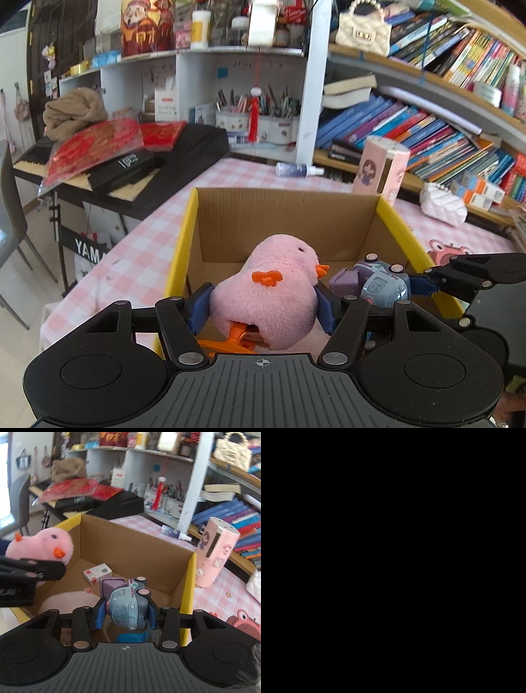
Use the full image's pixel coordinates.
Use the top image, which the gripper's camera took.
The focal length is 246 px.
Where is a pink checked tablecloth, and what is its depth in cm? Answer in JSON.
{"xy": [142, 243], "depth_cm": 35.2}
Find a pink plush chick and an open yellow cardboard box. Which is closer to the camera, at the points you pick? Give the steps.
Pink plush chick: pixel (273, 290), depth ≈ 11.4 cm
Open yellow cardboard box: pixel (184, 250), depth ≈ 20.0 cm
Compare the depths: 11.4 < 20.0
Closer to the camera: pink plush chick
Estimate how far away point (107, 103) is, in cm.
74.4
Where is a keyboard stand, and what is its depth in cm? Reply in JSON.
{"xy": [82, 246], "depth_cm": 85.9}
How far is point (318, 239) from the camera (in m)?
0.33
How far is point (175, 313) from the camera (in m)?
0.09
